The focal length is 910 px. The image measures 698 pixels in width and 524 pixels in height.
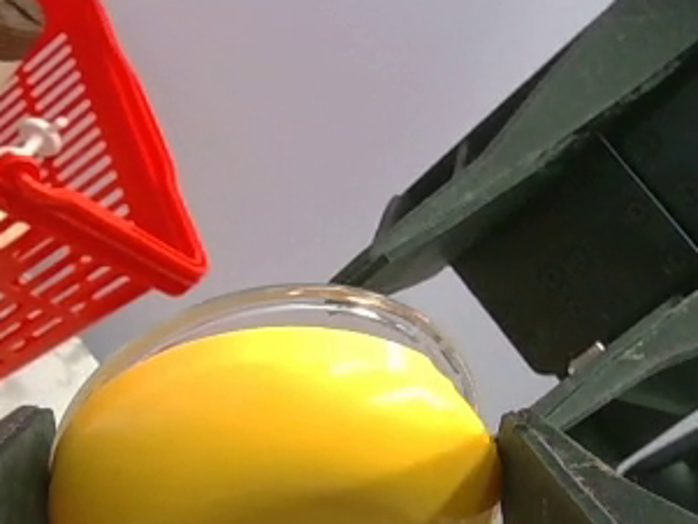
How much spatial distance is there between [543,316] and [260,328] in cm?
11.7

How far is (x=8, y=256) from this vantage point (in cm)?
47.7

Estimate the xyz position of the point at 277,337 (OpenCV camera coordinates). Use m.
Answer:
(-0.010, 0.011, 0.126)

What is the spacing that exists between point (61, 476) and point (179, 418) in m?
0.023

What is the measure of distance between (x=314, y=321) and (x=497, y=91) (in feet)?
2.340

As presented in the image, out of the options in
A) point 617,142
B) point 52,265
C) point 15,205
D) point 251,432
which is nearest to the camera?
point 251,432

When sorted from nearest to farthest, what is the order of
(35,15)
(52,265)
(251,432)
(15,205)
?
1. (251,432)
2. (15,205)
3. (52,265)
4. (35,15)

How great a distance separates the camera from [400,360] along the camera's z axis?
0.130m

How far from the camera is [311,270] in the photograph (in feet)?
2.829

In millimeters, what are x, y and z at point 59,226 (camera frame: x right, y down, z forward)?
(-146, -18, 455)

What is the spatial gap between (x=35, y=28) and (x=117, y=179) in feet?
0.367

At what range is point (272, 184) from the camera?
0.853 meters

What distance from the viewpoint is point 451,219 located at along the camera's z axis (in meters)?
0.178

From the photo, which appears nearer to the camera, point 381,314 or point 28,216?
point 381,314

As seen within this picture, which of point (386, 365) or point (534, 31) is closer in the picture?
point (386, 365)

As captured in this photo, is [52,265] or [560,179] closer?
[560,179]

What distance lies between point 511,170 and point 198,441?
9.5cm

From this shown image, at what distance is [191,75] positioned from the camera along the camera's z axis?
0.845 meters

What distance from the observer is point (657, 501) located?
0.332 feet

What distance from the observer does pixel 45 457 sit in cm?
13.4

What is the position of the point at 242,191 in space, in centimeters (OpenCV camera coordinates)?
(-10.1, -6.6, 85.8)

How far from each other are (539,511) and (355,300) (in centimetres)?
4.2

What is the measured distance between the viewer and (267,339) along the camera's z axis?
0.412 ft
